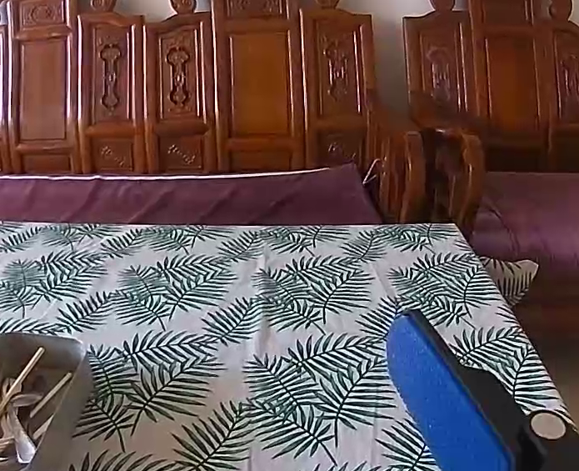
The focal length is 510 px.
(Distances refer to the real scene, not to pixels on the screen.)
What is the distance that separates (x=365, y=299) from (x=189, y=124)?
988mm

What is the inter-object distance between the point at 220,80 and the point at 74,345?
1126mm

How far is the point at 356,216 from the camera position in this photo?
123.1 centimetres

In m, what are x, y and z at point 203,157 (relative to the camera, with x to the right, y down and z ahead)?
(-0.260, -0.239, 1.538)

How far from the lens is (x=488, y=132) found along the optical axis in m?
1.510

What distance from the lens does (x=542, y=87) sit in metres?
1.475

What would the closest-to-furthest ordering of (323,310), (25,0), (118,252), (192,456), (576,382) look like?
(192,456), (323,310), (118,252), (576,382), (25,0)

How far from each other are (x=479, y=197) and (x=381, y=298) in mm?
407

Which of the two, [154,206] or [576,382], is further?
[154,206]

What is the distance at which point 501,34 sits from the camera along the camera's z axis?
144.5 cm

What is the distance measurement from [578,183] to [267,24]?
1.075 metres

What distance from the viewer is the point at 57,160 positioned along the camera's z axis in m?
1.538

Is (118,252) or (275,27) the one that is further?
(275,27)

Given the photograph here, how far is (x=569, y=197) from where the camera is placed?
128.7cm

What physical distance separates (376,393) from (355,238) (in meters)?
0.384

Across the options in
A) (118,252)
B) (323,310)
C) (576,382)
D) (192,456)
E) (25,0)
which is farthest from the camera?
(25,0)

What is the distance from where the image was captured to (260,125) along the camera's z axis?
1516 millimetres

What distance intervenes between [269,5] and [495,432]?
5.046 feet

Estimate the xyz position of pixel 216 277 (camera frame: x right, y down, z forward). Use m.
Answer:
(-0.110, 0.064, 0.777)

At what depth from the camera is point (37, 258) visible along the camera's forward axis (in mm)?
805

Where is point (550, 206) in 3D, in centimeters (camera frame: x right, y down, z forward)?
(69.0, -5.5, 122.2)

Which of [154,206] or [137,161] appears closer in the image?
[154,206]

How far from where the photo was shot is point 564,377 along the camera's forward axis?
1.056 meters
